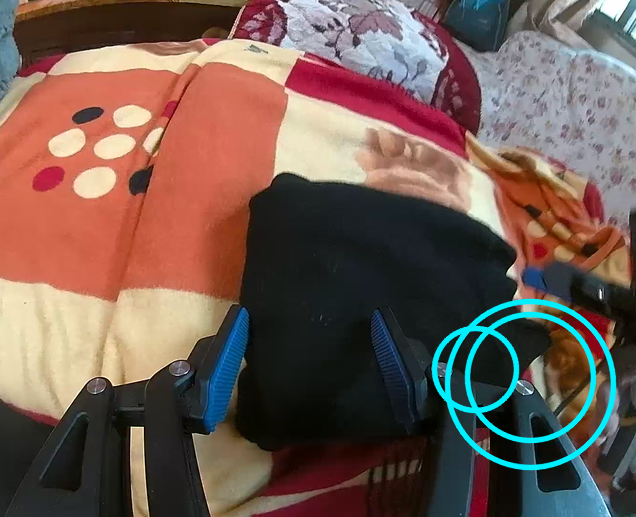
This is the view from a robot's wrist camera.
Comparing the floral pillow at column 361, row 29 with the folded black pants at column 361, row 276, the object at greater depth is the floral pillow.
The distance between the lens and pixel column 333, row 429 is 11.0 centimetres.
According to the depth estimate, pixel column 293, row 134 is 24.4 centimetres from the camera.
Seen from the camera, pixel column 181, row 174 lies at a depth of 17.7 centimetres.
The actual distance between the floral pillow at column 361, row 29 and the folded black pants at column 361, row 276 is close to 48.0 centimetres.
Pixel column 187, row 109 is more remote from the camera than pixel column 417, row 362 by 12.5 centimetres.
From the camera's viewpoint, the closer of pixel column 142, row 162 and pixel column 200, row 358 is pixel column 200, row 358.
